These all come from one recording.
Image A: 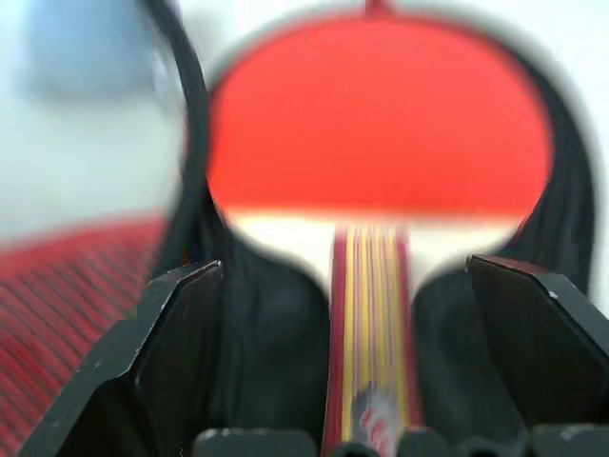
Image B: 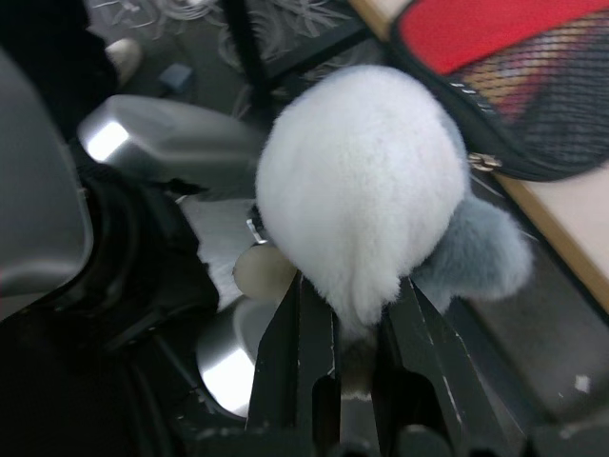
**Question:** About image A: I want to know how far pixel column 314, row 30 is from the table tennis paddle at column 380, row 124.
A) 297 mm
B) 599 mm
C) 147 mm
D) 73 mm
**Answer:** D)

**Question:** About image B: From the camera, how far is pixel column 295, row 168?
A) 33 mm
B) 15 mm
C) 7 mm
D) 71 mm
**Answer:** D)

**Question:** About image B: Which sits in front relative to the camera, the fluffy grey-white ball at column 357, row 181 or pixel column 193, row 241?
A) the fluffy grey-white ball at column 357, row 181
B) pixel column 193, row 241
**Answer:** A)

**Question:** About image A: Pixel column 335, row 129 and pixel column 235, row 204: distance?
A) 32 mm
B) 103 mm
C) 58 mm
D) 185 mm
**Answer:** C)

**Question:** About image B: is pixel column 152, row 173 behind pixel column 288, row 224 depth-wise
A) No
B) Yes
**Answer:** B)

